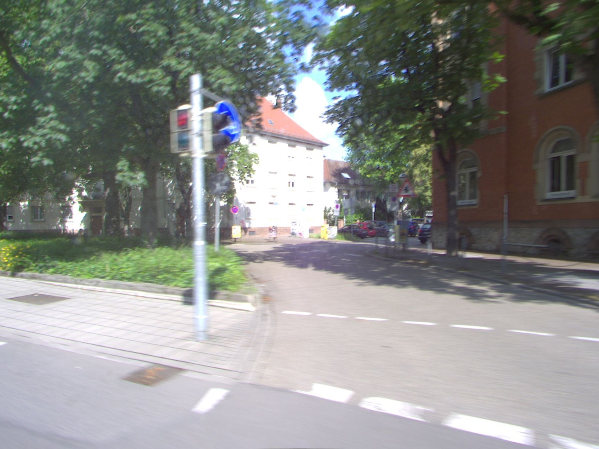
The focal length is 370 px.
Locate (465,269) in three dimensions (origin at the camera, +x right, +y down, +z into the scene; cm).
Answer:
(515, 134, 1137)

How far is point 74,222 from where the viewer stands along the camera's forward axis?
39.4 m

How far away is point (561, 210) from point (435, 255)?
482 centimetres

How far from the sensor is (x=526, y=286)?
845 centimetres

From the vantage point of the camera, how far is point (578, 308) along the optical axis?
21.1 ft

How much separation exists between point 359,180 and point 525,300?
4141 cm

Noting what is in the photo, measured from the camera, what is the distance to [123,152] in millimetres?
9473

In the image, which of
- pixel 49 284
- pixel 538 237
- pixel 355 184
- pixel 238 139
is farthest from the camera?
pixel 355 184

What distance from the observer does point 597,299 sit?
6.87 meters

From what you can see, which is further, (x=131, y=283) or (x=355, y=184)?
(x=355, y=184)

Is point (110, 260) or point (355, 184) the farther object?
point (355, 184)

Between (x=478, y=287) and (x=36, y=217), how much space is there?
45.1m

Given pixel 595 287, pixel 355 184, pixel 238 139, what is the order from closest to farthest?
pixel 238 139, pixel 595 287, pixel 355 184

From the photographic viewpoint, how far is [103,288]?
27.4 feet

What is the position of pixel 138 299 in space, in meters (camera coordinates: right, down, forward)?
(-3.34, 1.49, 7.59)

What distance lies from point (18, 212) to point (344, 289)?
43450 mm

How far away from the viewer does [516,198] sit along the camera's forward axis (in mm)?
15733

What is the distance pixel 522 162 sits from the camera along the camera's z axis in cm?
1551

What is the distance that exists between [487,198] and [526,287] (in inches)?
375

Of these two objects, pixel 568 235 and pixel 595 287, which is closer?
pixel 595 287

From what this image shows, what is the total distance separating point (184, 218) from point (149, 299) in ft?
105

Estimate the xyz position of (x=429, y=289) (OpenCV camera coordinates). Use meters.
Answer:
(2.98, 1.42, 8.41)

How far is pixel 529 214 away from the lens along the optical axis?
15147mm
